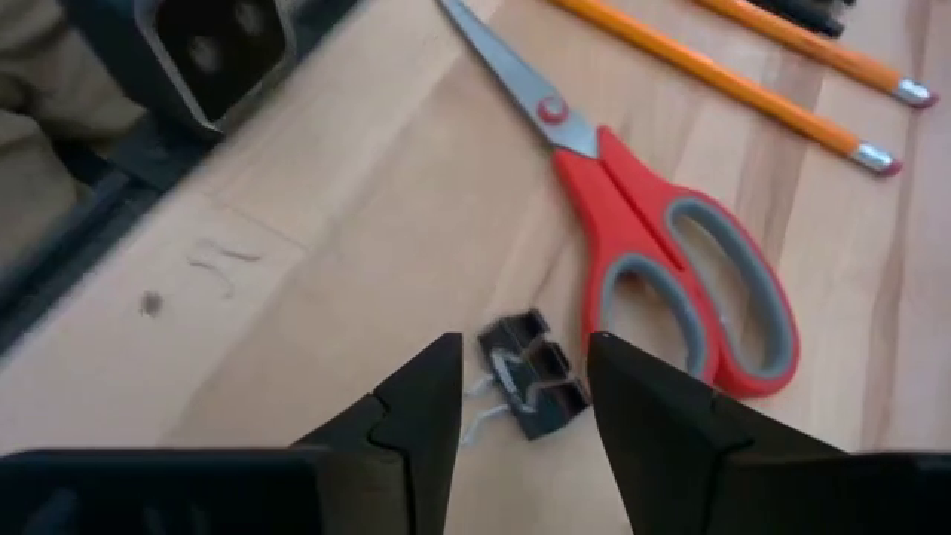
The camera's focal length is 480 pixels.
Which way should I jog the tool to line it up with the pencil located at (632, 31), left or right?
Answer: Right.
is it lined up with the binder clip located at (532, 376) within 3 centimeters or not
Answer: Yes.
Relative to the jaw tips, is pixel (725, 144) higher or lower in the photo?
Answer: Higher.
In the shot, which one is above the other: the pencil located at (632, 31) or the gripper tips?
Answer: The pencil located at (632, 31).
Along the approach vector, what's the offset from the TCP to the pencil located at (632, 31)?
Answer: 12.3 centimeters.
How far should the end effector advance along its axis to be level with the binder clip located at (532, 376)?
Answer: 1.8 centimeters.
